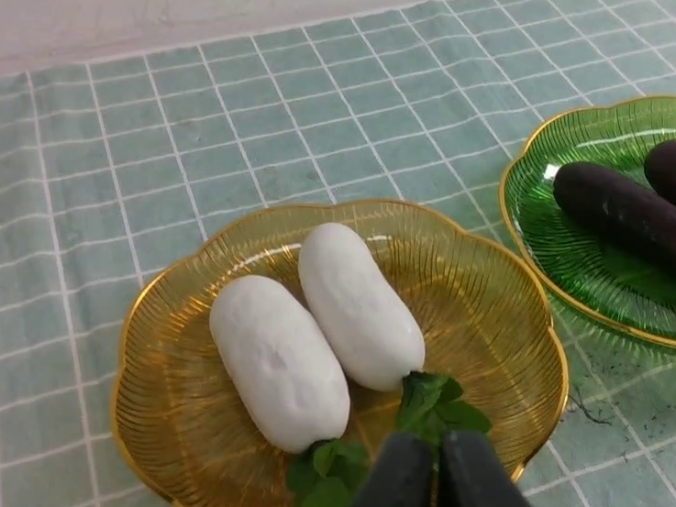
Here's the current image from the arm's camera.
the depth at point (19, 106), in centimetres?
70.9
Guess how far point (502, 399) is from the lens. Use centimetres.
47.0
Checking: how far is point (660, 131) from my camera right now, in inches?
23.8
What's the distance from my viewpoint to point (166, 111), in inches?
27.5
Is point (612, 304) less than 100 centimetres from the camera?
yep
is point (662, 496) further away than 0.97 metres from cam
nope
